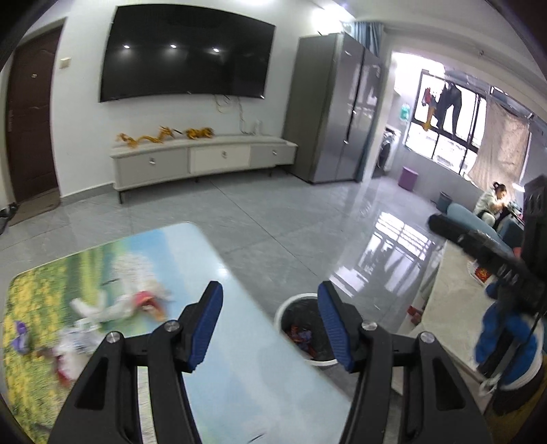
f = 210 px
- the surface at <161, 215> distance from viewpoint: 131 cm
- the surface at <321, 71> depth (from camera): 162 cm
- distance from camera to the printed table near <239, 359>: 26 cm
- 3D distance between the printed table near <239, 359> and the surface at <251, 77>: 215 cm
